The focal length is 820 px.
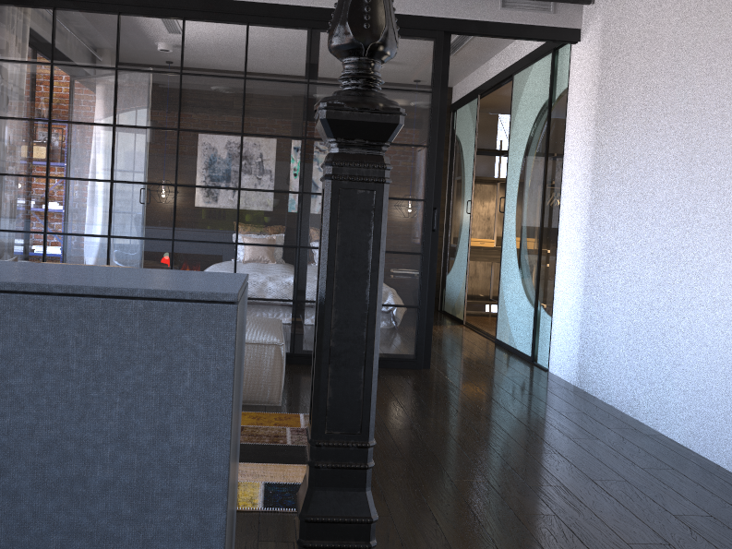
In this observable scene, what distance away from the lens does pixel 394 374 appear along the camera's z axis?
5546 mm

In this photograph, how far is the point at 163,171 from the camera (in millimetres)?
5516

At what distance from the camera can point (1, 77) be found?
17.6 feet

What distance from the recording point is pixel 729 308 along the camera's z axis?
3730mm

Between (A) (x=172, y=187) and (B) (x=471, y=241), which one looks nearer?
(A) (x=172, y=187)

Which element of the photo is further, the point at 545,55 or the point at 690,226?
the point at 545,55

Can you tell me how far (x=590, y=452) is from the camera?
3.84 meters

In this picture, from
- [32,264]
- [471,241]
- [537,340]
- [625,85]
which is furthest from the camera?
[471,241]

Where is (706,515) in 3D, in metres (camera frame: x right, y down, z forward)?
(1.25, 0.89, 3.05)

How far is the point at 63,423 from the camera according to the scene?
161 centimetres

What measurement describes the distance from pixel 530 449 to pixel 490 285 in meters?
6.41

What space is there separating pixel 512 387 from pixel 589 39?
2419 mm

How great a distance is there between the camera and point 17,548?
1.62 meters

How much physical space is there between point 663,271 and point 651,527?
183cm

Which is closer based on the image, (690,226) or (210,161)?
(690,226)

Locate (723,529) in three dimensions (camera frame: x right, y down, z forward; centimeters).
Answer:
(125, 89, 292)

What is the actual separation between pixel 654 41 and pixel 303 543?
12.2 ft

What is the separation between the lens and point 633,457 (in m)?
3.80

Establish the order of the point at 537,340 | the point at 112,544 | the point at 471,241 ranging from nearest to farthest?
1. the point at 112,544
2. the point at 537,340
3. the point at 471,241

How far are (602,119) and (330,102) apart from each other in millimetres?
3812

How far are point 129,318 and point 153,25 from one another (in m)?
4.32

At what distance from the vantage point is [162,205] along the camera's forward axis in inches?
218

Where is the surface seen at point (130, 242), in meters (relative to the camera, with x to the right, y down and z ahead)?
(-1.60, -0.22, 5.52)
